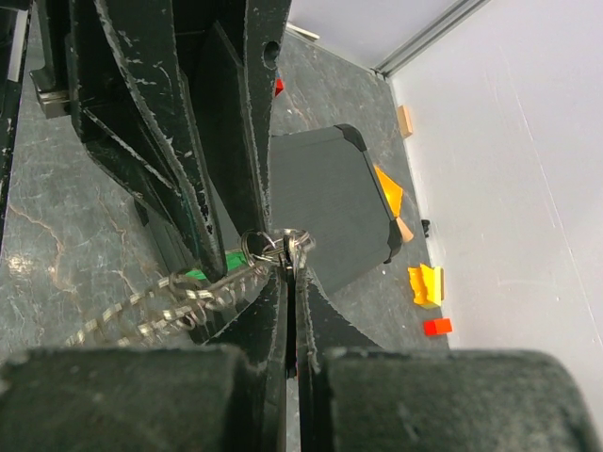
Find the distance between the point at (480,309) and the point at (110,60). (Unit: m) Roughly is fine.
0.77 metres.

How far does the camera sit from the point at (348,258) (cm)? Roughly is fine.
52 centimetres.

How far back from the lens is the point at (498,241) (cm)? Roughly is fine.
75 centimetres.

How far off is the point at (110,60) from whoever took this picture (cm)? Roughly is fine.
13 centimetres.

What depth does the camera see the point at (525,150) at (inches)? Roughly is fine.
29 inches.

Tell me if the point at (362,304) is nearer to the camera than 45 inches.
Yes.

